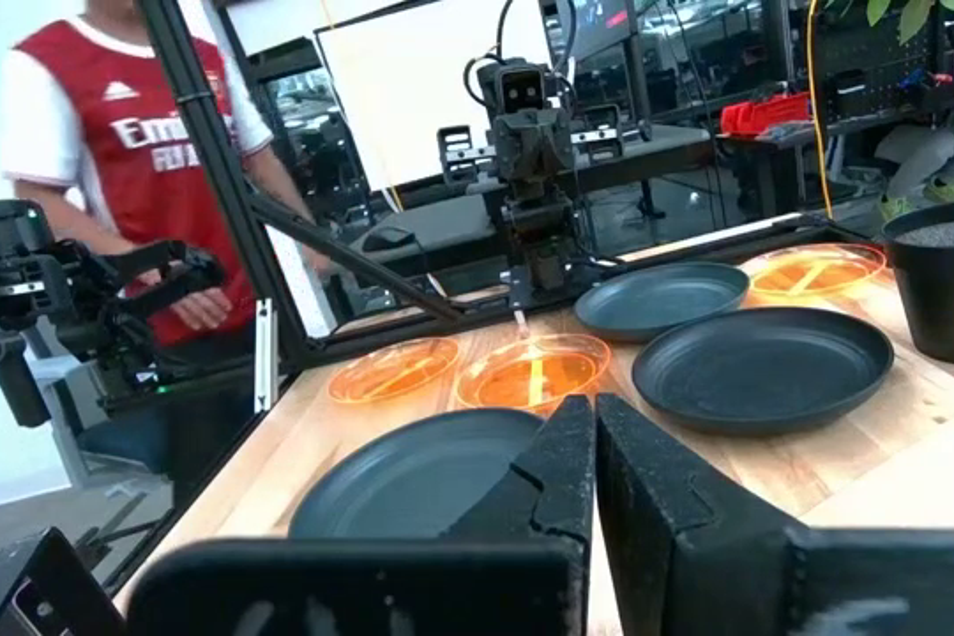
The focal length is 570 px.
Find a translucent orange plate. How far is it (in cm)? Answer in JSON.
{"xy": [405, 364], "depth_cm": 70.4}
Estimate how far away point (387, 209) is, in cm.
358.6
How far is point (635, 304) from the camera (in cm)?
70.0
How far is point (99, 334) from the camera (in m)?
0.748
